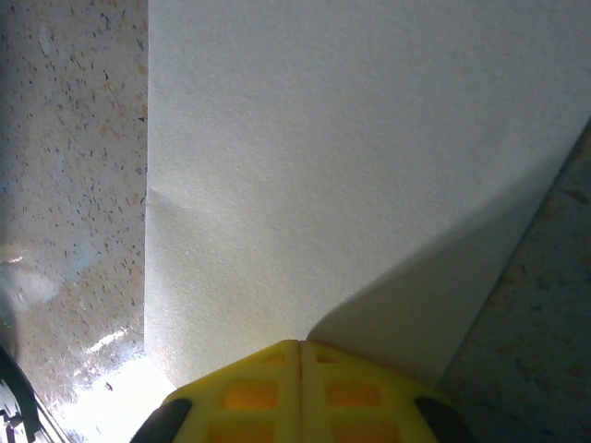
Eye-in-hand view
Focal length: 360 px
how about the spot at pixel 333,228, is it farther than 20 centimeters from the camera no
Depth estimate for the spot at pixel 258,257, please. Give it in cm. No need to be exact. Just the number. 9
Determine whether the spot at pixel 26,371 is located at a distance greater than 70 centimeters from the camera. no
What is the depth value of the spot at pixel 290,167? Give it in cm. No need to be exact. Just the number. 8
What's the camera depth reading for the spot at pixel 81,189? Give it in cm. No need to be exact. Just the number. 15
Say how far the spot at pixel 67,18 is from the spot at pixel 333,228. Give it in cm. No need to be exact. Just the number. 12
